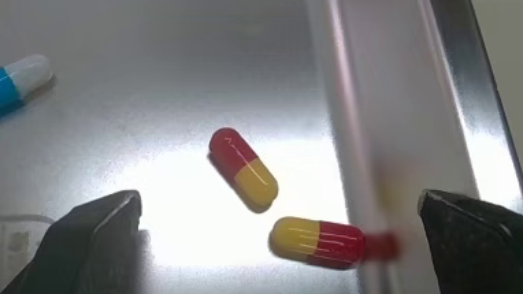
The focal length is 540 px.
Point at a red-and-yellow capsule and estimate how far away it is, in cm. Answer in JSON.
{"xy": [323, 244], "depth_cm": 11.2}
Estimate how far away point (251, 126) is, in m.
0.128
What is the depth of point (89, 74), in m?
0.131
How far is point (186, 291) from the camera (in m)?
0.113
